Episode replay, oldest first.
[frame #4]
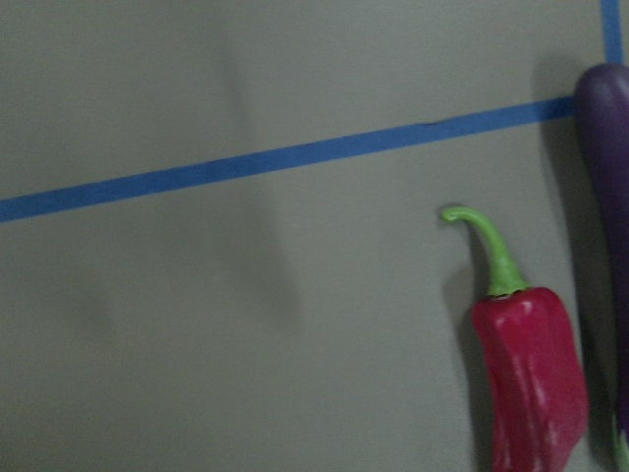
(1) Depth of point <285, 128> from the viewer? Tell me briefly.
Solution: Roughly 0.215 m from the viewpoint.
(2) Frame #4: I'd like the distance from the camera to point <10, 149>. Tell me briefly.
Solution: Around 0.204 m.
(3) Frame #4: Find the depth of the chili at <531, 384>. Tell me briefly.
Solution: 0.215 m or so.
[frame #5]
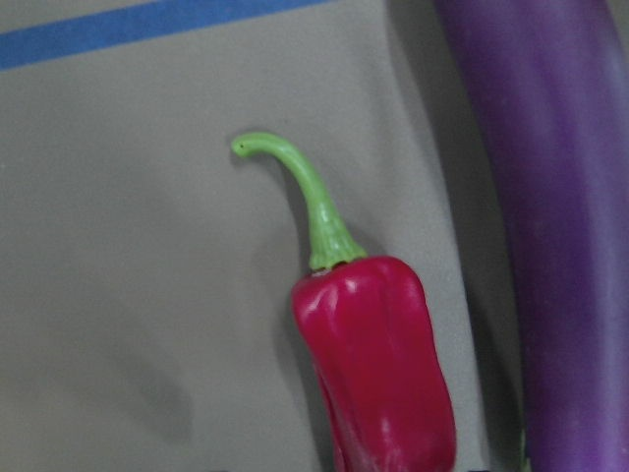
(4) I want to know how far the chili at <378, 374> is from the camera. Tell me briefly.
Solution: Maybe 0.138 m.
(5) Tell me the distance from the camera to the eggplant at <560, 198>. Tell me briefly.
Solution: About 0.125 m from the camera.
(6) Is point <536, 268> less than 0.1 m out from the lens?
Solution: no
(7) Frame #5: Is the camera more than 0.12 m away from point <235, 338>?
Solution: yes
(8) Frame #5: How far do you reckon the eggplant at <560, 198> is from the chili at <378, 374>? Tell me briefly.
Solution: Just about 0.072 m.
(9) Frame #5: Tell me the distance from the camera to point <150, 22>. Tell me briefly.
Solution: Estimated at 0.137 m.
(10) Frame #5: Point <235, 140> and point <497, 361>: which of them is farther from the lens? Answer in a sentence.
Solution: It's point <497, 361>.
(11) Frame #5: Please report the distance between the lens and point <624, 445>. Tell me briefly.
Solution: Maybe 0.143 m.
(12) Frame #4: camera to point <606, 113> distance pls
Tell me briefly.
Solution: Maybe 0.203 m.
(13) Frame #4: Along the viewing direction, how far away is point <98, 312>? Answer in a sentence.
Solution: It's about 0.217 m away.
